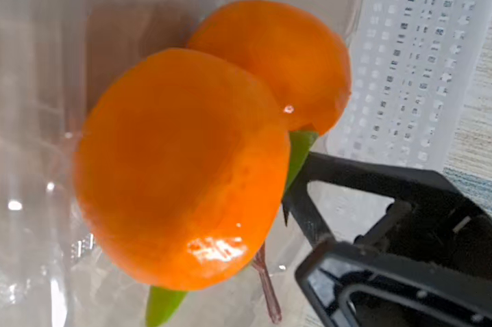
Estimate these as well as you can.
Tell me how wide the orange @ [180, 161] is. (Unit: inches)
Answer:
Approximately 2 inches.
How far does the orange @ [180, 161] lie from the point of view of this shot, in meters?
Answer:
About 0.11 meters from the camera.
